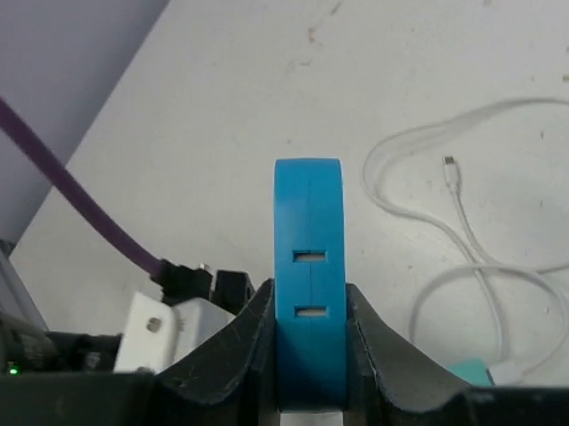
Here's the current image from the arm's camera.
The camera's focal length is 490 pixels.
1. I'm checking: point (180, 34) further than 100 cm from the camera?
nope
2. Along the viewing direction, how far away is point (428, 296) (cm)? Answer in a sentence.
The distance from the camera to point (428, 296) is 35.0 cm.
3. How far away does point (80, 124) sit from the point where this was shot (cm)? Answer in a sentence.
The camera is separated from point (80, 124) by 75.2 cm.
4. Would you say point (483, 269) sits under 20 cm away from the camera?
nope
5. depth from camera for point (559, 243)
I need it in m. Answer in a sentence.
Measured from the camera, point (559, 243) is 0.310 m away.
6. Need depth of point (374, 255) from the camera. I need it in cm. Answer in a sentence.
The range from the camera to point (374, 255) is 38.8 cm.
